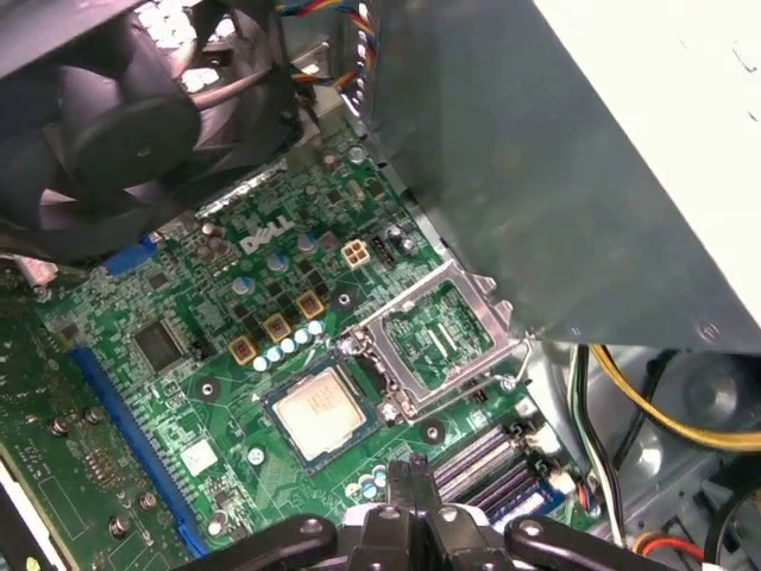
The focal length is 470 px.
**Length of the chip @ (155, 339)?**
Approximately 2.1 cm.

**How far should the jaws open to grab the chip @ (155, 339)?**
I'd estimate 1.5 cm.

